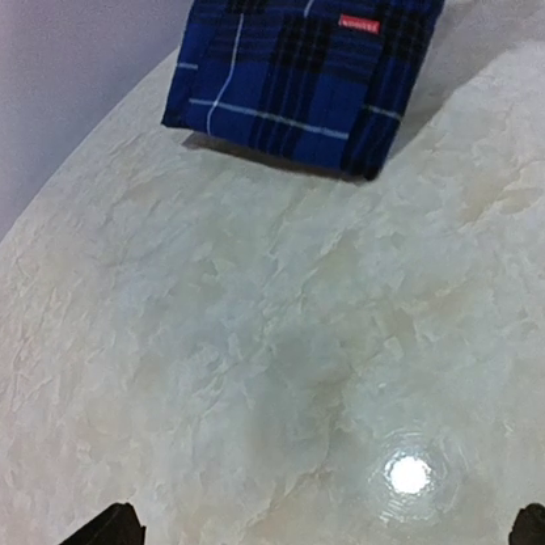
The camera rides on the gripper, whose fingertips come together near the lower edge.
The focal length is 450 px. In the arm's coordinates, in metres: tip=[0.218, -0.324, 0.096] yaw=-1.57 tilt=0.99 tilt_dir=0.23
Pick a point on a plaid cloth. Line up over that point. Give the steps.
Plaid cloth: pixel (305, 81)
Spot straight below the gripper: (399, 535)
Offset right in the image ≈ -0.027 m
Offset up in the image ≈ 0.251 m
Image right, in the arm's axes = (cos(yaw), sin(yaw)) = (cos(-1.57), sin(-1.57)) = (0.001, -1.000)
Image up, in the arm's axes = (-sin(yaw), cos(yaw)) = (1.000, 0.001)
Move = offset right × image right + offset up × image up = -0.027 × (0.001, -1.000) + 0.251 × (1.000, 0.001) = (0.251, 0.027) m
New position = tip + move = (0.218, -0.324) + (0.251, 0.027) = (0.469, -0.297) m
Length of the move = √(0.251² + 0.027²) = 0.252 m
Lined up already (within 0.02 m)? 0.252 ≥ 0.02, so no
